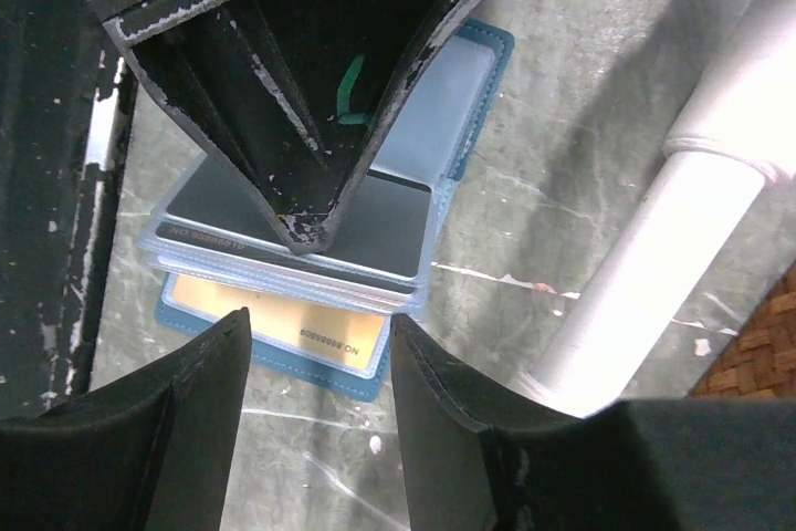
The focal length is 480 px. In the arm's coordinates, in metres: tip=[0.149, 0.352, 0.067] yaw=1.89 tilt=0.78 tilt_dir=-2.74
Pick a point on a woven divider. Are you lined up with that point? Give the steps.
Woven divider: pixel (752, 373)
Spot straight below the gripper: (333, 294)
Offset right in the image ≈ 0.158 m
Offset up in the image ≈ -0.024 m
Image right, in the arm's axes = (cos(yaw), sin(yaw)) = (cos(1.89), sin(1.89)) = (-0.314, 0.949)
Image up, in the arm's axes = (-sin(yaw), cos(yaw)) = (-0.949, -0.314)
Move = offset right · image right + offset up · image up = 0.158 · (-0.314, 0.949) + (-0.024) · (-0.949, -0.314) = (-0.027, 0.157) m
Target = tip + move = (0.149, 0.352) + (-0.027, 0.157) = (0.122, 0.509) m
Distance to move = √((-0.027)² + 0.157²) = 0.159 m
Lined up (within 0.02 m)? 0.159 ≥ 0.02, so no
